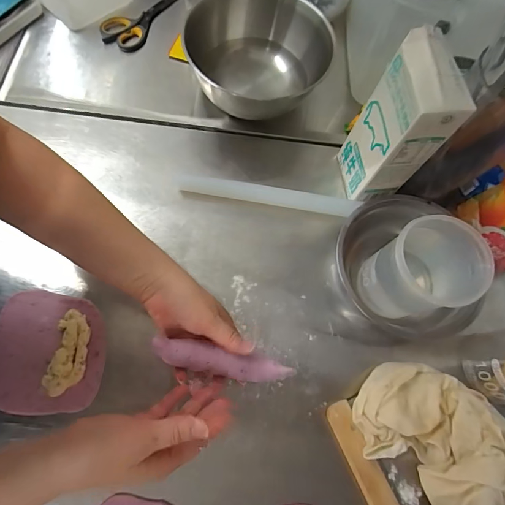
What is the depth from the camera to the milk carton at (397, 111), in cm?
44.4
